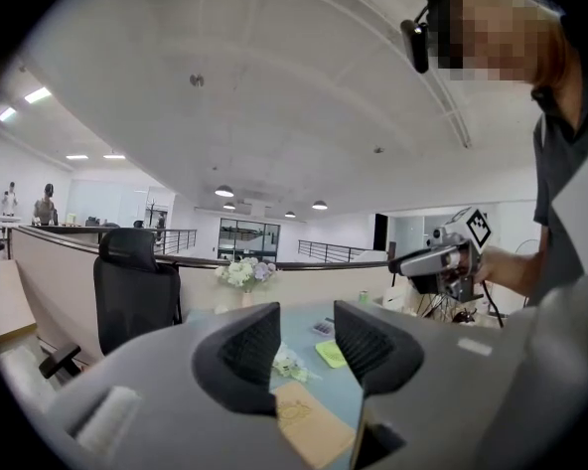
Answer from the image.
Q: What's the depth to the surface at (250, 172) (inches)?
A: approximately 174.2 in
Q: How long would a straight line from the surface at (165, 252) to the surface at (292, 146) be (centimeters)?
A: approximately 459.4 cm
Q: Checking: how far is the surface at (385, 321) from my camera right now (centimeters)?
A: approximately 5.9 cm
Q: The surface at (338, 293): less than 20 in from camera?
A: nope
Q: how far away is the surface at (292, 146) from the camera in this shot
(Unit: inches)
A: approximately 127.7 in
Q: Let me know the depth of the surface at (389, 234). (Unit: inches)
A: approximately 188.3 in
